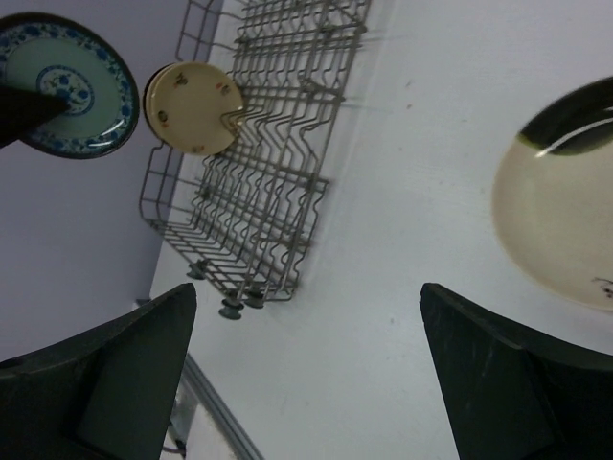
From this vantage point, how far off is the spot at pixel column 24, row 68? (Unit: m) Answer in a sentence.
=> The depth of the spot at pixel column 24, row 68 is 0.372 m.
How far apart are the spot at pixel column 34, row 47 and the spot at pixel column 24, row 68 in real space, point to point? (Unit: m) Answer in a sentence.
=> The spot at pixel column 34, row 47 and the spot at pixel column 24, row 68 sit about 0.023 m from each other.
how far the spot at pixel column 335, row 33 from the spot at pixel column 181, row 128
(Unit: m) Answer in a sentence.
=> The distance from the spot at pixel column 335, row 33 to the spot at pixel column 181, row 128 is 0.294 m.
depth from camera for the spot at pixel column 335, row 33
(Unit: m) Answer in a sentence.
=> Relative to the camera, the spot at pixel column 335, row 33 sits at a depth of 0.509 m.
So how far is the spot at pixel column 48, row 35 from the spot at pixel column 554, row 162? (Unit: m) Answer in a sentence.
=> The spot at pixel column 554, row 162 lies at a distance from the spot at pixel column 48, row 35 of about 0.467 m.
